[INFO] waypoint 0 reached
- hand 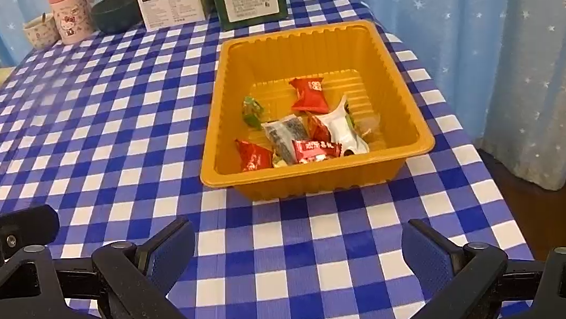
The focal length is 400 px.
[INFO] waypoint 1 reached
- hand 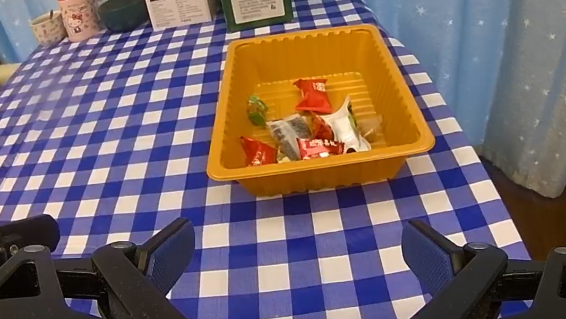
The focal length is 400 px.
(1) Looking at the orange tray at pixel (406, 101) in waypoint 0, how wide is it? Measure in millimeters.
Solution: 215 mm
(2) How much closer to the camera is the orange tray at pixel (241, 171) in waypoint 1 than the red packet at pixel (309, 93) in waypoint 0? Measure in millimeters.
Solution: 137 mm
